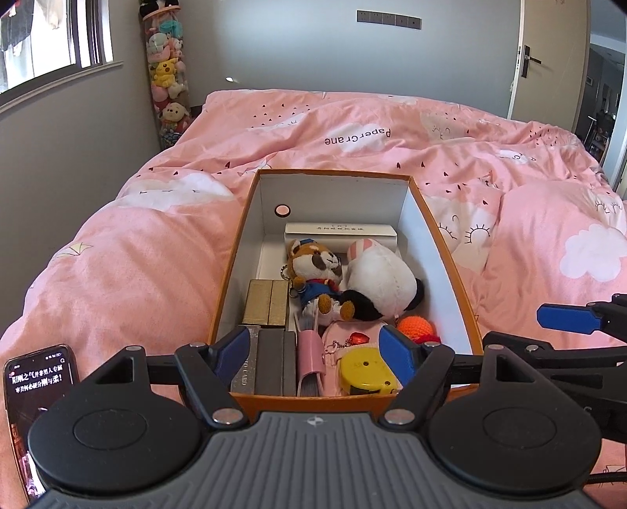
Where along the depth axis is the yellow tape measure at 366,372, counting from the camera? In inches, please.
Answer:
9.4 in
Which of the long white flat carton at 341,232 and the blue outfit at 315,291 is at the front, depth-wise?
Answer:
the blue outfit
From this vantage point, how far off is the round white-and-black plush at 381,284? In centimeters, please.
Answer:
30.9 cm
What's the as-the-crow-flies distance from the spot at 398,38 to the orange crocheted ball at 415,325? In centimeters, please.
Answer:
195.2 cm
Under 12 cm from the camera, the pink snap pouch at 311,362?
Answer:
no
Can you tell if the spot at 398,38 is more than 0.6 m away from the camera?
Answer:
yes
